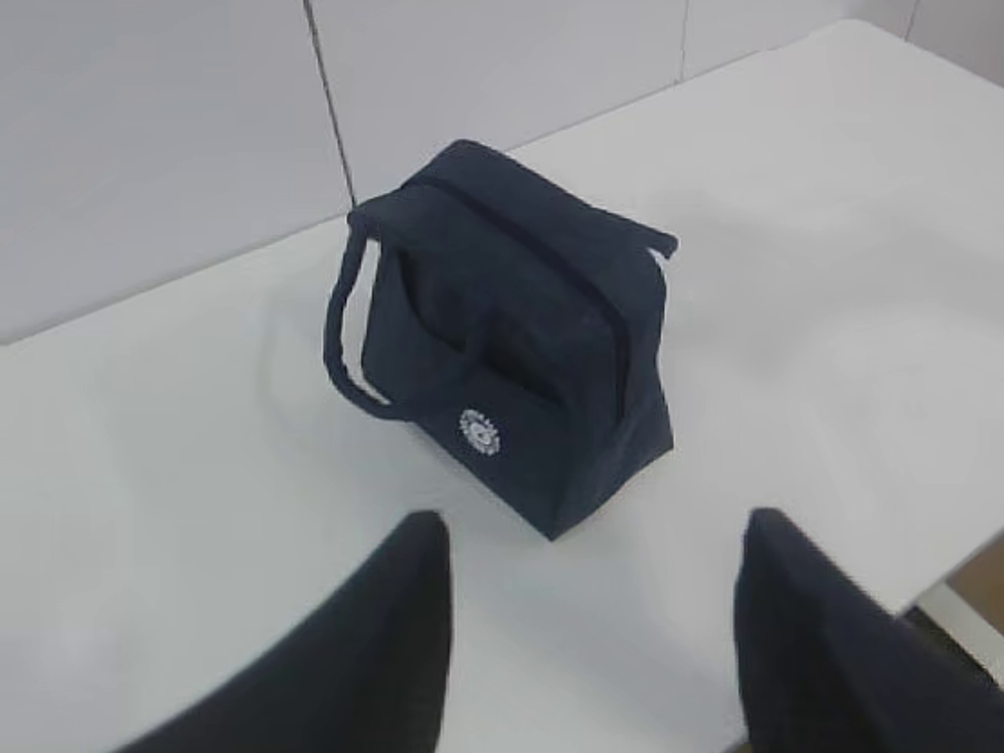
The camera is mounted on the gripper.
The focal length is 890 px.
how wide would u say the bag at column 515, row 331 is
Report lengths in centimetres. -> That'd be about 25 cm.
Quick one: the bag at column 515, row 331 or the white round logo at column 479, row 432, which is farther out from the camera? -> That would be the white round logo.
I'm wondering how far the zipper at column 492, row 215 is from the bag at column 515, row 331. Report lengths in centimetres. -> 8 cm
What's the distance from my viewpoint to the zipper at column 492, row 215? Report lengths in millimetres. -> Maybe 526 mm.
